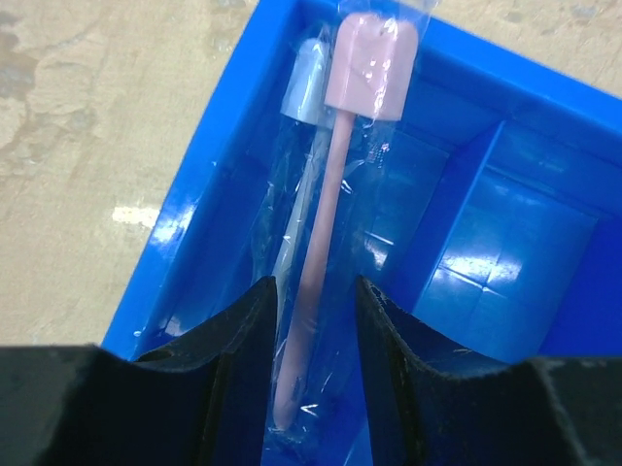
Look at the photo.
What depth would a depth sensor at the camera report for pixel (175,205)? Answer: 12.0 centimetres
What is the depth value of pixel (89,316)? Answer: 20.7 centimetres
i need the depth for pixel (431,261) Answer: 15.1 centimetres
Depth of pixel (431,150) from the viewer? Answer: 19.6 centimetres
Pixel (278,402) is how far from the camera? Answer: 16.5 centimetres
